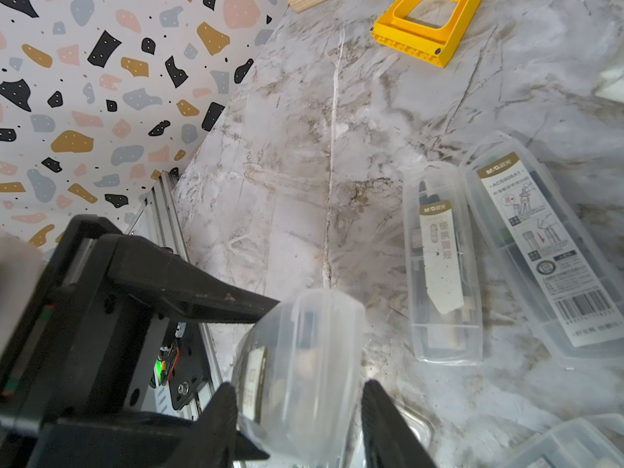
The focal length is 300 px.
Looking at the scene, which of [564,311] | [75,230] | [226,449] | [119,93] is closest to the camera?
[226,449]

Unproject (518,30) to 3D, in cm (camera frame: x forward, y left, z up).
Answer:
(23.9, -16.0, 14.8)

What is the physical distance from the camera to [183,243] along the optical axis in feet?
1.554

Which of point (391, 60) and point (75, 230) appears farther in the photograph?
point (391, 60)

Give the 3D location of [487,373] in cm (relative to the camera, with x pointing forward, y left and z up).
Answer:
(20.0, -11.1, -8.2)

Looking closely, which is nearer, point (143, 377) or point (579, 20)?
point (143, 377)

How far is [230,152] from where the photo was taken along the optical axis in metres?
0.458

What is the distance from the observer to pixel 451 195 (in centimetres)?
22.9

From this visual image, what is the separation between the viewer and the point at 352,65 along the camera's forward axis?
341 millimetres

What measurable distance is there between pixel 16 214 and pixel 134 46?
0.363 metres

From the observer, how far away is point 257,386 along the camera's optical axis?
0.107 meters

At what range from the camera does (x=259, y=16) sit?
0.514 meters

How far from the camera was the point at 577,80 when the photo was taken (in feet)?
0.679

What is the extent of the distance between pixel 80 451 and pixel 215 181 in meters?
0.396

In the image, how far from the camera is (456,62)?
264 millimetres

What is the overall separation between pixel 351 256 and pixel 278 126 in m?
0.210

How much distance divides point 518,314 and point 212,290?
188 mm

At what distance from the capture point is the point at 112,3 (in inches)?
16.41

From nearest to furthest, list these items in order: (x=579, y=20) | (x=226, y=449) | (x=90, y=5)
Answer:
(x=226, y=449), (x=579, y=20), (x=90, y=5)

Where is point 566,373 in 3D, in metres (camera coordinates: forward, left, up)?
(0.178, -0.142, -0.073)

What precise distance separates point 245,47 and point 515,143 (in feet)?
1.603

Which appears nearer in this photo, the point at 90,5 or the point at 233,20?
the point at 90,5

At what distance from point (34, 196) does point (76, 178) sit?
0.075 m
